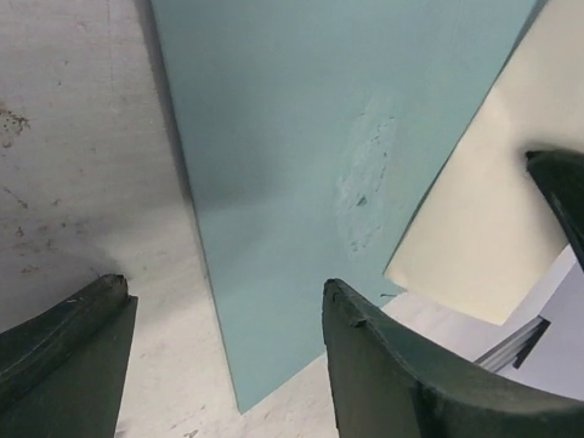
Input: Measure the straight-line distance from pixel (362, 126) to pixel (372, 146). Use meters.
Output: 0.013 meters
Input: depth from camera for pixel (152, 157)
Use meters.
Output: 0.129 meters
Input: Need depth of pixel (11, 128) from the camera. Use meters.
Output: 0.101 meters
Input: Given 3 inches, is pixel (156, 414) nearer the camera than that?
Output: no
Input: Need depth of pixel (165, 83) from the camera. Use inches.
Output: 4.7 inches
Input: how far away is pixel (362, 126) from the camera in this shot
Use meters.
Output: 0.183 meters
